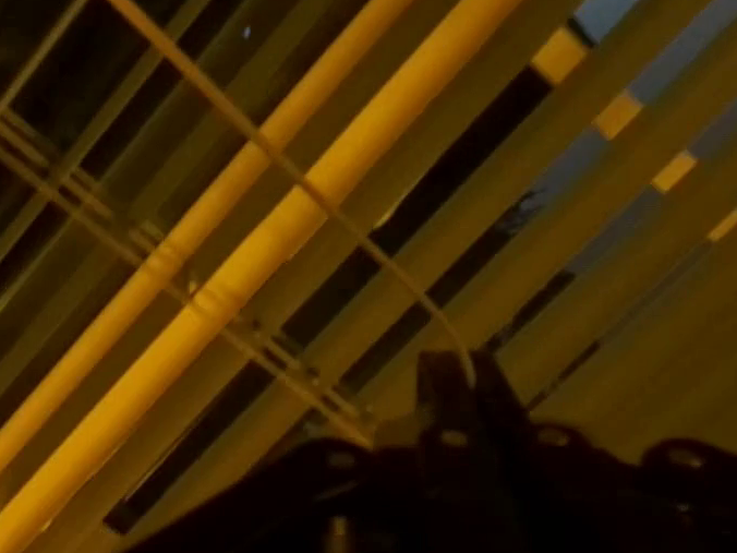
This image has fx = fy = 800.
the spot at pixel [462, 493] camera depth	104 mm.
spatial distance the spot at pixel [699, 477] to the spot at pixel [653, 463]	7 mm.
distance from camera to the spot at pixel [653, 463]	123 mm.
3D distance between the spot at pixel [353, 464] and the spot at pixel [462, 493]	19 mm.
